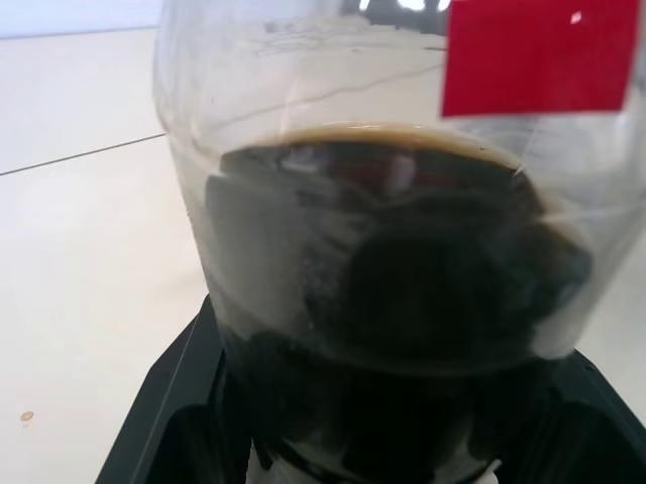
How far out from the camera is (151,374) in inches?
2.59

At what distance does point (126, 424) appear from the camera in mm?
61

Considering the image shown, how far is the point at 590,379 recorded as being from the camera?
0.071m

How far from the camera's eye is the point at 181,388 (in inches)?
2.47

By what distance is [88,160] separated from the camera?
0.238 metres

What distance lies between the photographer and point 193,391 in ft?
0.204

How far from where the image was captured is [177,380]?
0.209ft

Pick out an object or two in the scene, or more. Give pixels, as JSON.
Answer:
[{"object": "red label", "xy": [540, 55]}, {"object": "drink", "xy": [404, 283]}]

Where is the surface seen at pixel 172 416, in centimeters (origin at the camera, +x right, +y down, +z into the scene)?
(-2.3, 2.6, 5.9)

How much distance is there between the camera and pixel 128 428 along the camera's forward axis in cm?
6.0
